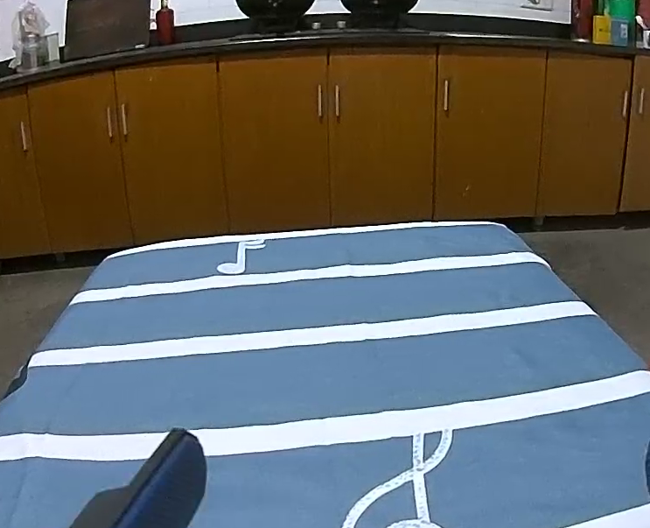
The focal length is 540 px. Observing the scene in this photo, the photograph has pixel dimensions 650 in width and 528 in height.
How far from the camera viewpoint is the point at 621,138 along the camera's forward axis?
1864 mm

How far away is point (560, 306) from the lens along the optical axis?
1.606 ft

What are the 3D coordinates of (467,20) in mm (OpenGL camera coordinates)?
(600, 1106, -2189)

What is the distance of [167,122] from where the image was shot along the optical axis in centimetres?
179.1

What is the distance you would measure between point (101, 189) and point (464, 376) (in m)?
1.778

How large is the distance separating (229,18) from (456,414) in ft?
7.224

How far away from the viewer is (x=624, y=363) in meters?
0.389

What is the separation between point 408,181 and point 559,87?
2.220ft

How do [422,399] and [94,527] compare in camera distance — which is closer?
[94,527]

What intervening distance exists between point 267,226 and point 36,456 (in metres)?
1.650

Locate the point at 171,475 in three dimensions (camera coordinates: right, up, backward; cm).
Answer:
(-3.2, -4.1, -9.8)

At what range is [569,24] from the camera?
7.165 ft

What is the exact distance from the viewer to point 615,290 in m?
1.542

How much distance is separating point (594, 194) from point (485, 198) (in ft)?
1.551

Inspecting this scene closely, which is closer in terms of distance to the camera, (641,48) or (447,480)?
(447,480)

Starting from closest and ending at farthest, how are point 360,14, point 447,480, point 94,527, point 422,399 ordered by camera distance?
point 94,527 → point 447,480 → point 422,399 → point 360,14

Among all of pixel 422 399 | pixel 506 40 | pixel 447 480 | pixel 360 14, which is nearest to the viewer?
pixel 447 480

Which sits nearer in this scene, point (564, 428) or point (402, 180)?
point (564, 428)

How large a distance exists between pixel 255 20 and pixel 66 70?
2.424 feet

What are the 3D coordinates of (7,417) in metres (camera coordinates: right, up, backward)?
(-0.269, -0.119, -0.376)

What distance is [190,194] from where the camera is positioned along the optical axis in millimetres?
1895

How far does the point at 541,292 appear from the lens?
51.9 cm

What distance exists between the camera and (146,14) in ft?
6.847
